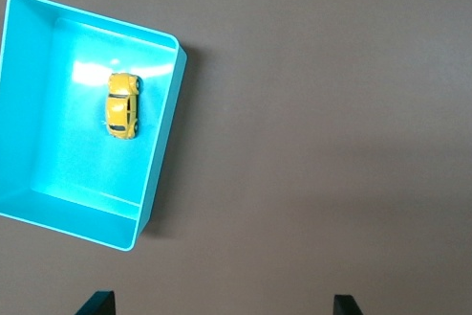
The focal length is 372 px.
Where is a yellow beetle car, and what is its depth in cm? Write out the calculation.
Pixel: (120, 107)
Edges: (120, 138), (123, 73)
Size in the image = √((123 - 120)² + (138 - 73)²) = 65 px
Actual size ≈ 10.3 cm
Depth = focal length · actual size / size in the image = 372 · 10.3 / 65 = 58.9 cm
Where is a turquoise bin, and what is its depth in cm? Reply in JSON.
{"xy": [11, 122], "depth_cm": 56.7}
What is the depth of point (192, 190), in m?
0.639
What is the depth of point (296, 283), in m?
0.662
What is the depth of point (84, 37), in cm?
59.6
